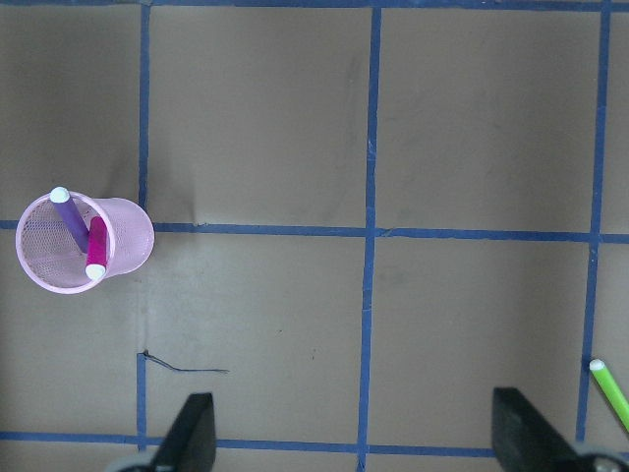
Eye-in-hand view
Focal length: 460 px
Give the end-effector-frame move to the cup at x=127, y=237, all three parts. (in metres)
0.190 m left, 0.026 m up, 0.272 m forward.
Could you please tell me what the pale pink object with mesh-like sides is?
It is a mesh pen cup lying on its side.
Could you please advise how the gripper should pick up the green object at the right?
Grip it across its narrow sides
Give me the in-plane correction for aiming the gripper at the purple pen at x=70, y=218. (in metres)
0.229 m left, 0.046 m up.
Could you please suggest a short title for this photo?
Tabletop with a blue tape grid
